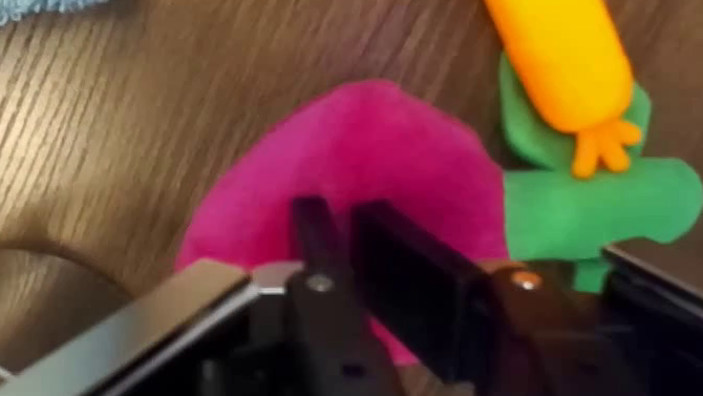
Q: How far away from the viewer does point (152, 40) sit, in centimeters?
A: around 18.7 cm
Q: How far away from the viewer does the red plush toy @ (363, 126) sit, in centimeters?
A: around 16.6 cm
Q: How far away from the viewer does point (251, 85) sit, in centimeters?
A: around 19.1 cm
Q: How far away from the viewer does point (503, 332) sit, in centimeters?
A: around 11.7 cm
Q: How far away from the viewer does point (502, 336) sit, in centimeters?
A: around 11.7 cm
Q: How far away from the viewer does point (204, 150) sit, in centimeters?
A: around 19.5 cm
